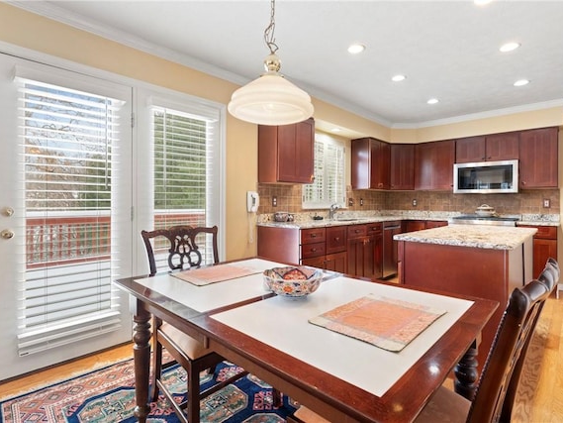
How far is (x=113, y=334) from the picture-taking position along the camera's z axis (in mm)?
2408

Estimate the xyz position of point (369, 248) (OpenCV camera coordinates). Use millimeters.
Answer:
(1178, 493, 4186)

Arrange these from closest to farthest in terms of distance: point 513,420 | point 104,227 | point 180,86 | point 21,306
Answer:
point 513,420 < point 21,306 < point 104,227 < point 180,86

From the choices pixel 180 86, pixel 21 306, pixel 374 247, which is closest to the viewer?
pixel 21 306

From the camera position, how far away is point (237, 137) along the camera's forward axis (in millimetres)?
3219

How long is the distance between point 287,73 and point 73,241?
8.08ft

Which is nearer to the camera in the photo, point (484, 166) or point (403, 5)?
point (403, 5)

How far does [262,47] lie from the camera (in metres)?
2.63

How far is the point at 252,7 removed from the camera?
208 cm

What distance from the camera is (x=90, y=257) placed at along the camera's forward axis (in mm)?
2278

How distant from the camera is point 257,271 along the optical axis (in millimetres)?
1706

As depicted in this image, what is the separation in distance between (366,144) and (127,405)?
4.37 metres

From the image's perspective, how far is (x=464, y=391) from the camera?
3.90 feet

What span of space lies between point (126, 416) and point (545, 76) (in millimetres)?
4647

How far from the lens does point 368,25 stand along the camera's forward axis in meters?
2.32

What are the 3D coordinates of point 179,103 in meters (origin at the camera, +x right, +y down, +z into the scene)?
(-0.90, -0.95, 2.74)

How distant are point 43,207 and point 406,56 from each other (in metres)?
3.15

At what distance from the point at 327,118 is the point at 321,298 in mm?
3149

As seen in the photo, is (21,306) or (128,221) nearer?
(21,306)

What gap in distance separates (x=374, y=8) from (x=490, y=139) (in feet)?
11.2

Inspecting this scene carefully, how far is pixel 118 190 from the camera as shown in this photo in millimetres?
2400

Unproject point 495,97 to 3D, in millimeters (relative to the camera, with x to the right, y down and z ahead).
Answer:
(2670, -1421, 3934)
